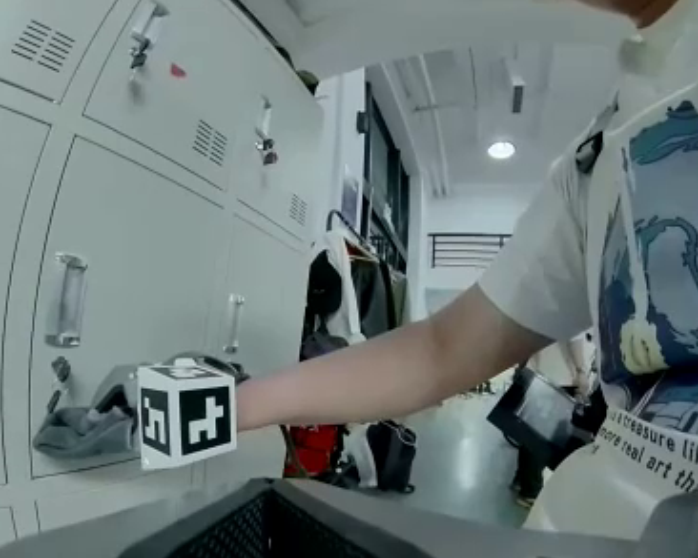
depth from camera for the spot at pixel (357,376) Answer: Approximately 0.299 metres.
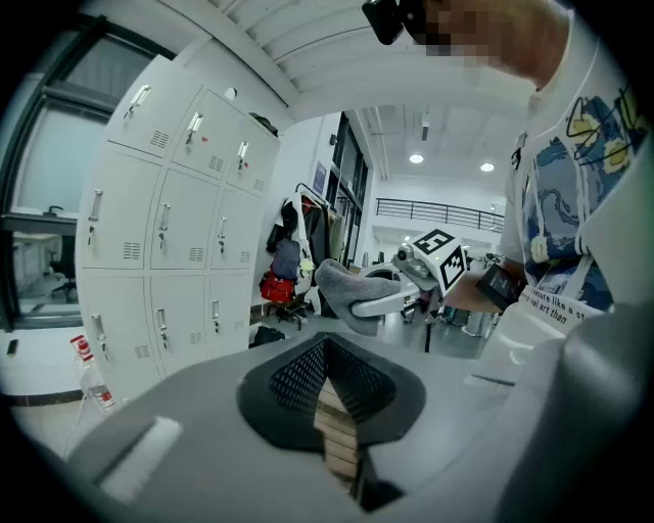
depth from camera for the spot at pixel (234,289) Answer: Approximately 0.831 metres.
